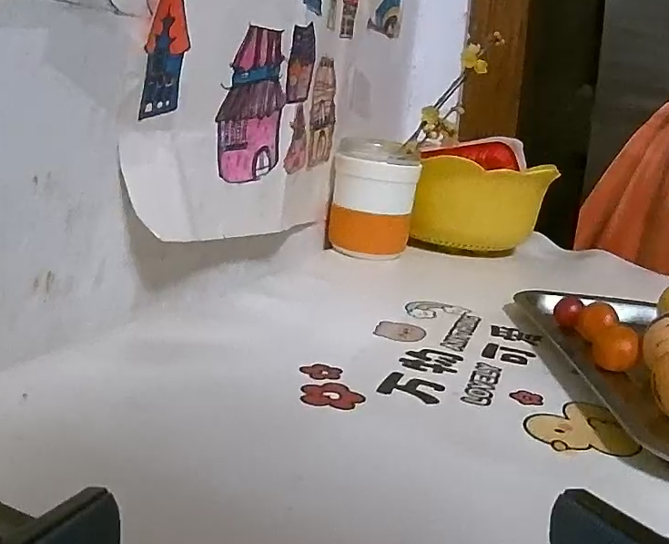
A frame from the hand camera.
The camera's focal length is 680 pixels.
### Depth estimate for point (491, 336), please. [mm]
443 mm

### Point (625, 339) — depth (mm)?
392 mm

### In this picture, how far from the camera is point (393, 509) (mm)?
226 mm

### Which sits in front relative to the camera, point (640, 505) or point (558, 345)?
Point (640, 505)

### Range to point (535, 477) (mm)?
257 mm

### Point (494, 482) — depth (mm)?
251 mm

